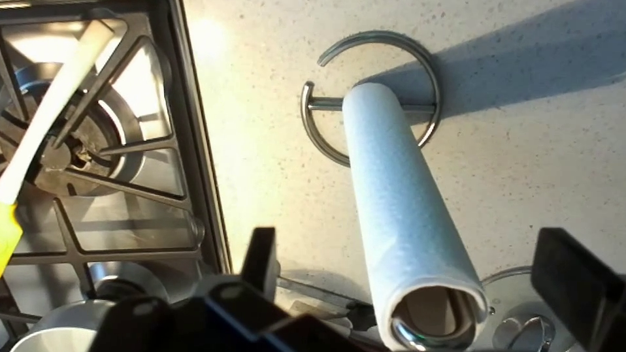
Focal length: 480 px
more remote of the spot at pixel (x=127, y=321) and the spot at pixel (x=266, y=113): the spot at pixel (x=266, y=113)
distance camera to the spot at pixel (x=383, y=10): 0.43 m
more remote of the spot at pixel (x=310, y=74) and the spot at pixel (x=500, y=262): the spot at pixel (x=500, y=262)
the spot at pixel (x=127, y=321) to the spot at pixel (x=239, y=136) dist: 0.39 m
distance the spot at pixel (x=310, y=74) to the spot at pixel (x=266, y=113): 0.06 m
